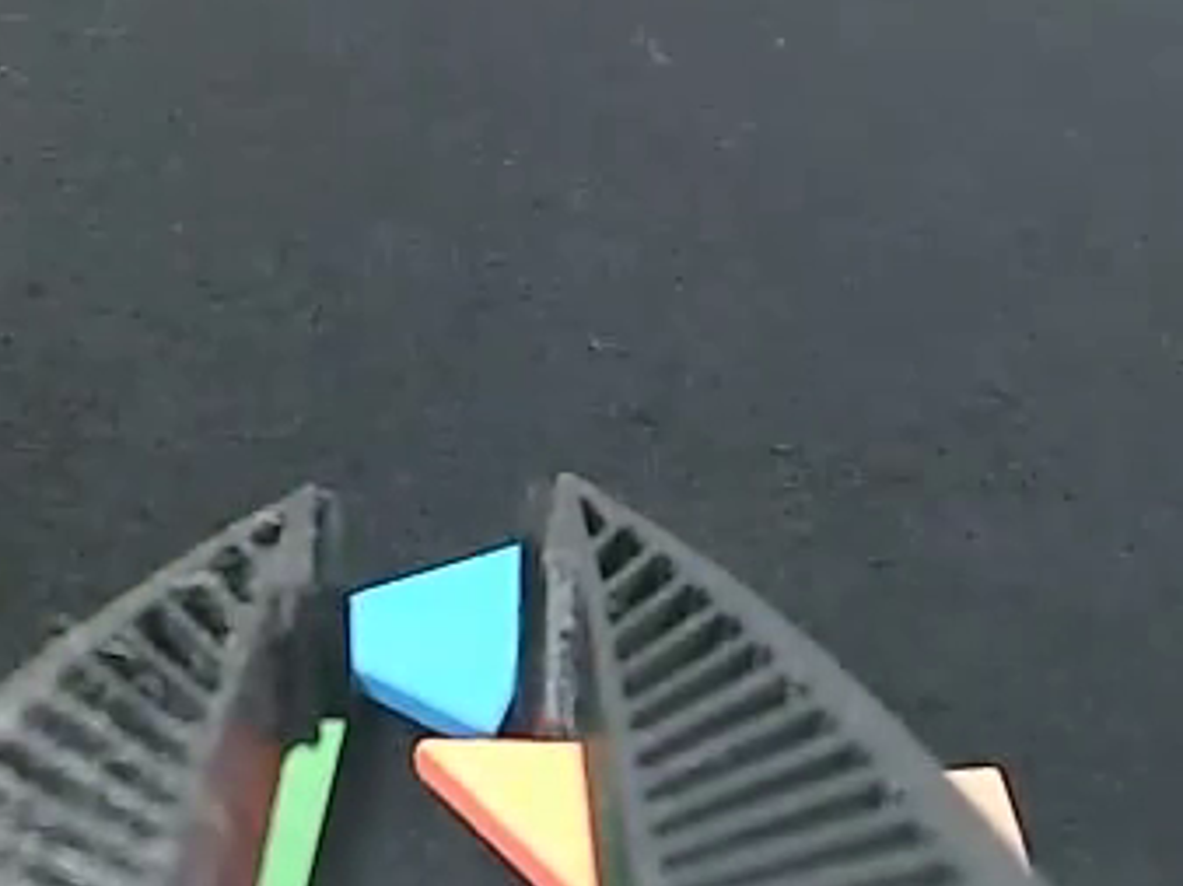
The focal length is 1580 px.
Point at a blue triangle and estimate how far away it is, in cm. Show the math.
Pixel: (432, 646)
Edges: (439, 565), (439, 733)
Span in pixels = 733 - 565 = 168 px
True span: about 2.2 cm
Distance = focal length * true span / span in pixels = 1580 * 2.2 / 168 = 20.7 cm
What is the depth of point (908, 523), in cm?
24.5
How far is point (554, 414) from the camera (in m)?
0.256
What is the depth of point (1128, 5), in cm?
33.9
